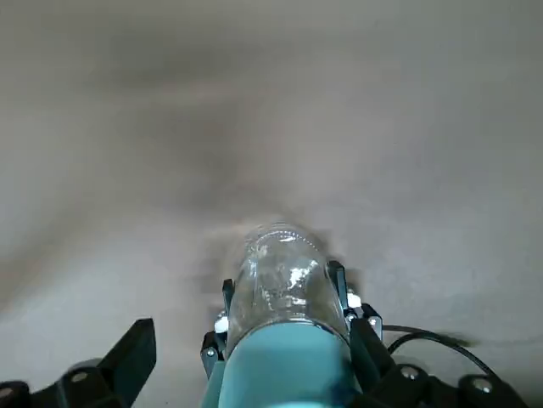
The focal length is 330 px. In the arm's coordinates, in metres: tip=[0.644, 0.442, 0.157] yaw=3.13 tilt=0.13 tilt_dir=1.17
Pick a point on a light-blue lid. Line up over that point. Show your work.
Light-blue lid: at (284, 366)
Spot straight below the gripper: (269, 238)
Error right in the image ≈ 0.015 m
Error up in the image ≈ -0.008 m
Image right, in the arm's axes = (cos(yaw), sin(yaw)) = (cos(3.13), sin(3.13)) = (-1.000, 0.012)
Image up, in the arm's axes = (-sin(yaw), cos(yaw)) = (-0.012, -1.000)
Move = error right × image right + error up × image up = 0.015 × (-1.000, 0.012) + (-0.008) × (-0.012, -1.000) = (-0.015, 0.008) m
Target = tip + move = (0.644, 0.442) + (-0.015, 0.008) = (0.629, 0.450) m
Distance to move = √((-0.015)² + 0.008²) = 0.017 m
Lined up to begin with (within 0.02 m)? 0.017 < 0.02, so yes
